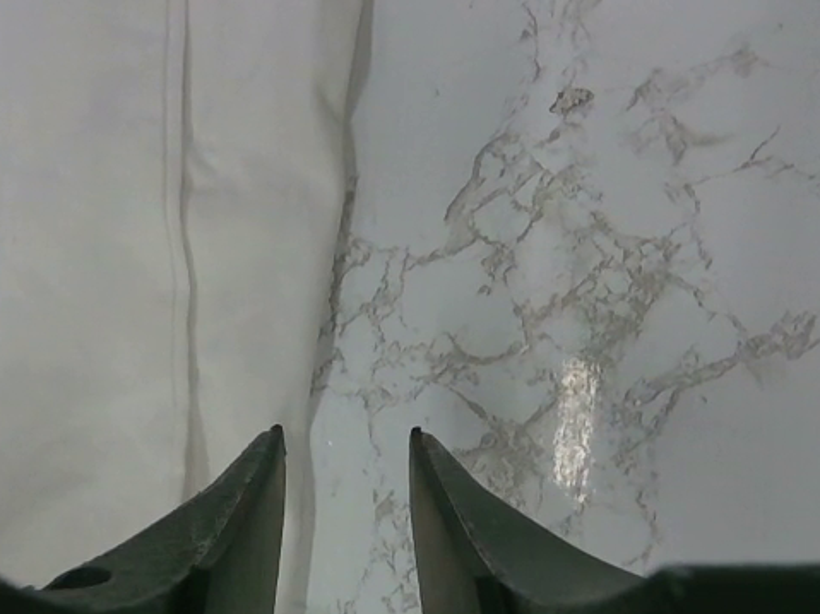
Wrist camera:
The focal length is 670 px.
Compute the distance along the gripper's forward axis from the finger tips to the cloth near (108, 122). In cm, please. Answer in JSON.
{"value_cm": 13.6}
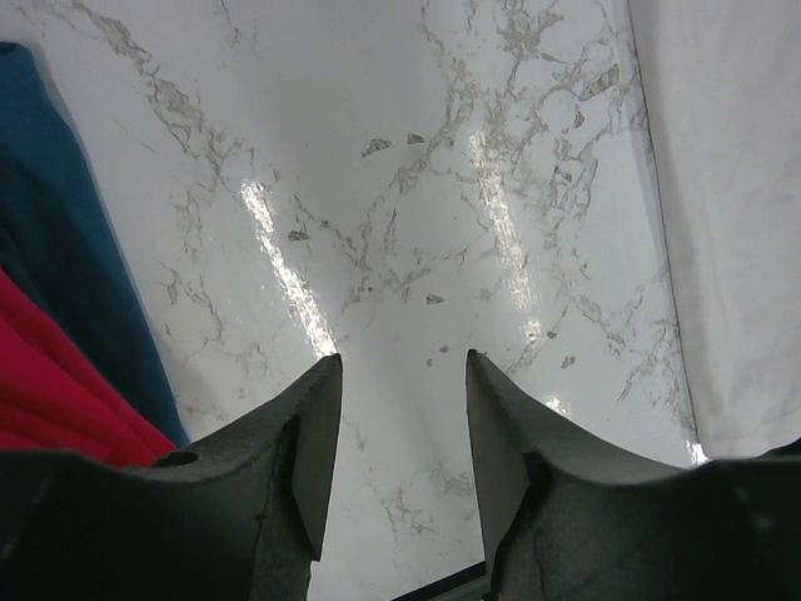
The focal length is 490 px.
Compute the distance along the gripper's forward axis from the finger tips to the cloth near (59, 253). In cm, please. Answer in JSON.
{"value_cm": 8.3}
